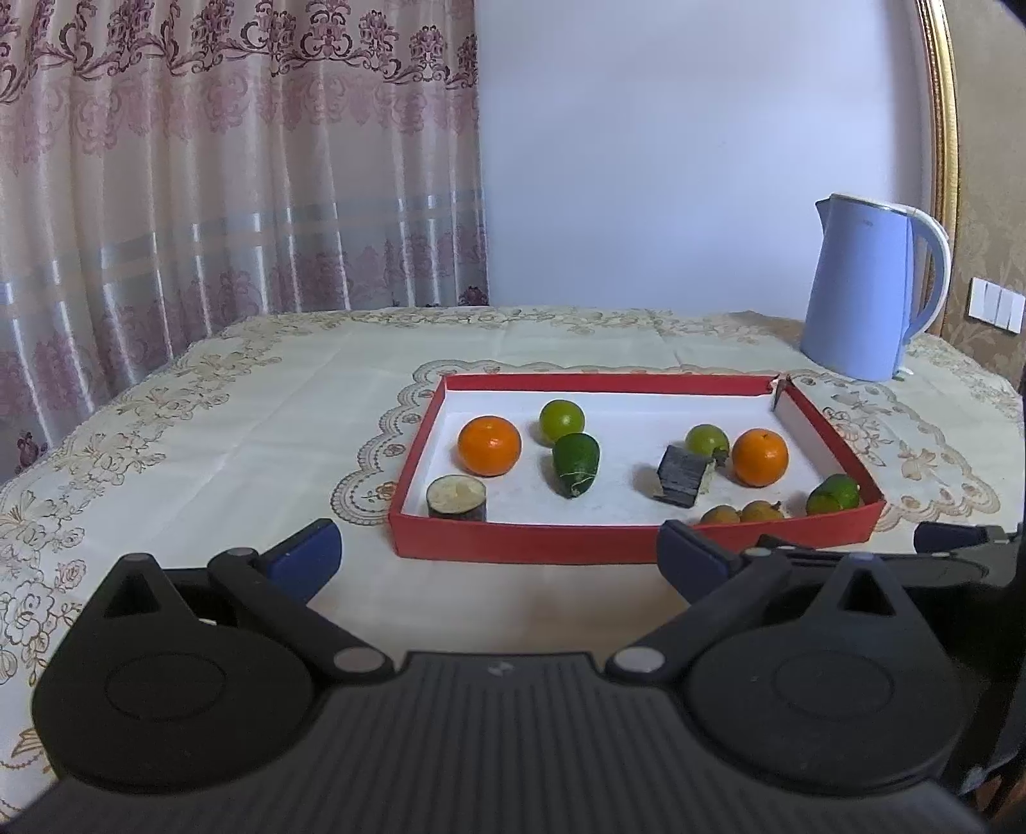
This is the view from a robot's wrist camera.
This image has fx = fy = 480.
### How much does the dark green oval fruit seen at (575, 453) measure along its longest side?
4.3 centimetres

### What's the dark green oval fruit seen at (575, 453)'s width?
2.9 centimetres

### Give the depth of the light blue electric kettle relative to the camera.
45.8 centimetres

